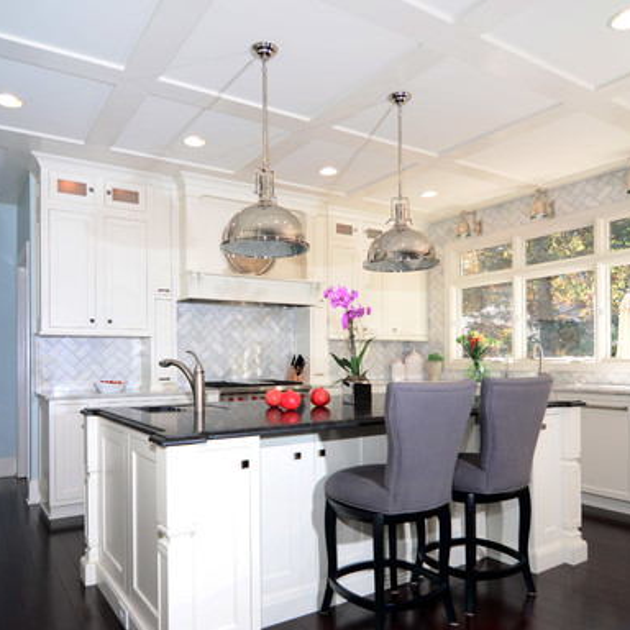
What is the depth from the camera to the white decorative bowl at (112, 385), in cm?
457.0
